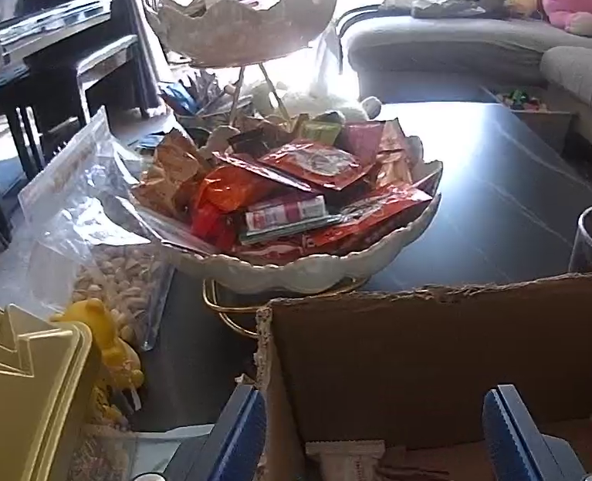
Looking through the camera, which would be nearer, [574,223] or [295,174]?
[295,174]

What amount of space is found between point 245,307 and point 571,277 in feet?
0.782

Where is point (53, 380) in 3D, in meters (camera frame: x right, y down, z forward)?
(-0.149, 0.079, 0.250)

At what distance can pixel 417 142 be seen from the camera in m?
0.463

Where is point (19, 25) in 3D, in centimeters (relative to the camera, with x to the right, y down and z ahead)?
(-93.8, -71.1, 125.9)

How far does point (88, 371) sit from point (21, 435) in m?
0.069

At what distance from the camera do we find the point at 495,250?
0.481 meters

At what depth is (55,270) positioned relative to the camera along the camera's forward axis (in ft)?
1.190

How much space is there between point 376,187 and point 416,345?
22.5 centimetres

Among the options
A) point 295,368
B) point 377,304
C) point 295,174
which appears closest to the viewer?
point 377,304

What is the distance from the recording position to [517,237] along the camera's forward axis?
0.498 meters

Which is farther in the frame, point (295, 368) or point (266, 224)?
point (266, 224)

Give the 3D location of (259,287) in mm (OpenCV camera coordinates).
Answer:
(-26, 33, 337)

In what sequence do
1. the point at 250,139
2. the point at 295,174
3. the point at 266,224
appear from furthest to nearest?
the point at 250,139 > the point at 295,174 > the point at 266,224

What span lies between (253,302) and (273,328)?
0.147 meters

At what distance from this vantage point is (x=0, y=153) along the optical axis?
188.1cm

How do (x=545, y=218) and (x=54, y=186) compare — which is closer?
(x=54, y=186)

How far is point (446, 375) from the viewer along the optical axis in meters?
0.242

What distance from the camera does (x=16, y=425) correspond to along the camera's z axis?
21.0 cm

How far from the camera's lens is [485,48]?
154.9 cm

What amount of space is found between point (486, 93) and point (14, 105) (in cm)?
186.8

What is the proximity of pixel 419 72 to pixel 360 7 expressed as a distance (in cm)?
64.0

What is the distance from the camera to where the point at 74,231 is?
1.265ft
